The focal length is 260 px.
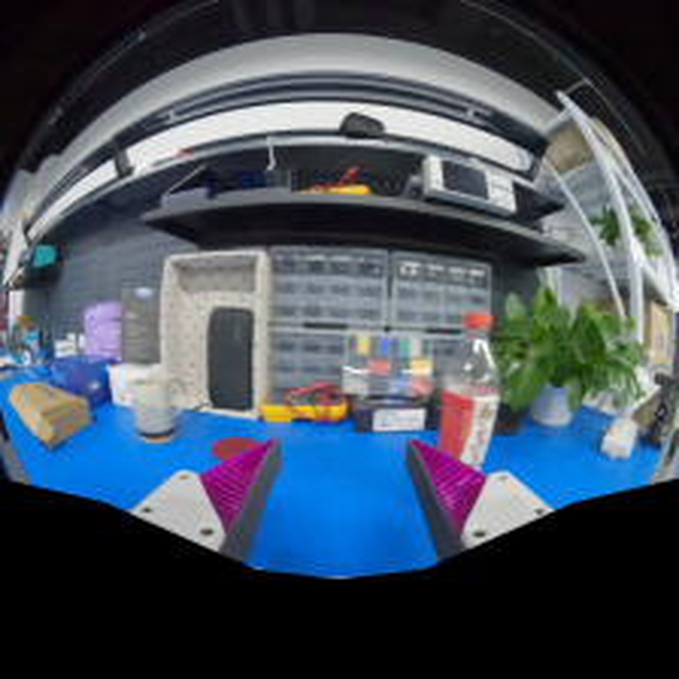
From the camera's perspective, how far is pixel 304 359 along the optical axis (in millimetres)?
612

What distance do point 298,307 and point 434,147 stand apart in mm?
709

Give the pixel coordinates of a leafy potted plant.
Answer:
[568, 350]

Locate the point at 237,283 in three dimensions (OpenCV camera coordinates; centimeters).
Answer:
(-23.9, -12.6, 57.2)

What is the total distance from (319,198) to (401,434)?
47.8cm

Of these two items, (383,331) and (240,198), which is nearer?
(240,198)

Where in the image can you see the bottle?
(468,395)

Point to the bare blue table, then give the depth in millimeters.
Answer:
(341, 516), 247 millimeters

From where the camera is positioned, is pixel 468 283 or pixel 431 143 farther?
pixel 431 143

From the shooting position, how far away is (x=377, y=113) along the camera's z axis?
690mm

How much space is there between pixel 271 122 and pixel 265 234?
18.31 inches

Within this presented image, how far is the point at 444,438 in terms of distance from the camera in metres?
0.259

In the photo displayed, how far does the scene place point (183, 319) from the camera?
57.2 centimetres

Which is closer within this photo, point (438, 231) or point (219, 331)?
point (219, 331)

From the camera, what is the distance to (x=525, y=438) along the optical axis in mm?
418

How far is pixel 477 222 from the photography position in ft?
1.501

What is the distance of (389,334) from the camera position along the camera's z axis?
57.4 cm

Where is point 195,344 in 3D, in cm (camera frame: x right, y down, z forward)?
(-35.5, 1.5, 57.7)

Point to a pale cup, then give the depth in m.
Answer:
[156,416], 0.339 m

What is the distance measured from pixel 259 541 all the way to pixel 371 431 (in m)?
0.331

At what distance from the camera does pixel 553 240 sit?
1.524 ft
